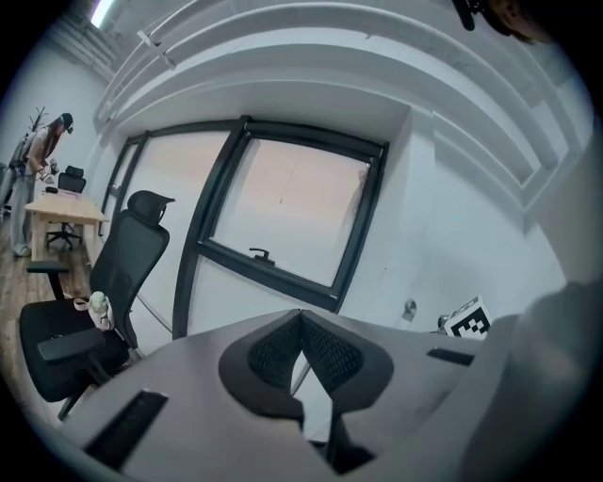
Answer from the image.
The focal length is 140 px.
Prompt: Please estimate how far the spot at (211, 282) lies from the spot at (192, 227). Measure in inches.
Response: 14.4in

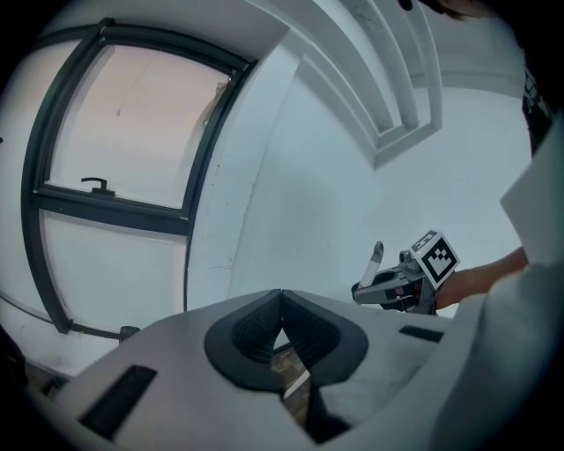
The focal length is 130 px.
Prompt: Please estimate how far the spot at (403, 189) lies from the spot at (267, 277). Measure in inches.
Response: 42.0in

